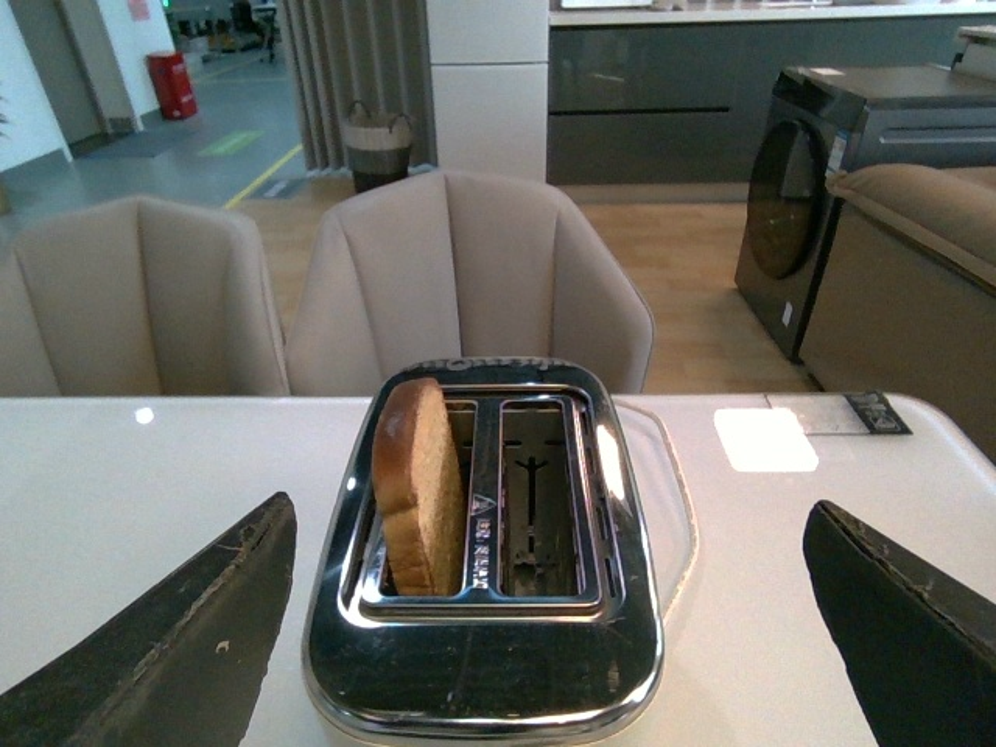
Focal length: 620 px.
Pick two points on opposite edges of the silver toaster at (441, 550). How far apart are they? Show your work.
Physical size ≈ 15.2 cm
Edges: (324, 550), (649, 550)
Apparent size = 649 − 324 = 325 px
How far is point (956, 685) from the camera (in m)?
0.071
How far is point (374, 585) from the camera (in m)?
0.271
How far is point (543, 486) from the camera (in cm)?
41.3
